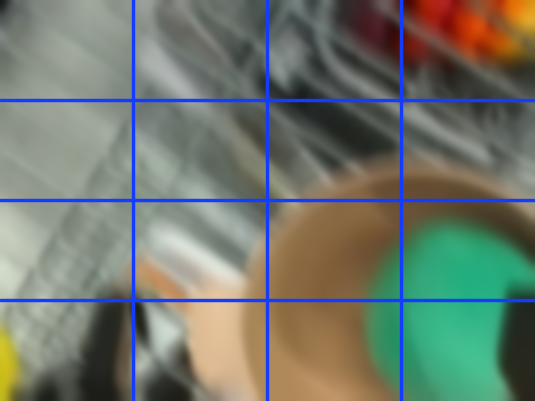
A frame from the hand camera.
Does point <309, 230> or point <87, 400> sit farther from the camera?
point <309, 230>
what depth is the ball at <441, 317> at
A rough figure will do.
27 centimetres
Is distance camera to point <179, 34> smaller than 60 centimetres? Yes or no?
no
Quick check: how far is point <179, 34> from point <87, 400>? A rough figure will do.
79 centimetres
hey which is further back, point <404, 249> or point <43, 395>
point <404, 249>
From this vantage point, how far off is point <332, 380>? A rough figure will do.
29 centimetres
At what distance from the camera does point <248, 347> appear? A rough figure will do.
27 centimetres
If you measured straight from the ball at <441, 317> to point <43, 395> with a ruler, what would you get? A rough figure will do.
19 centimetres
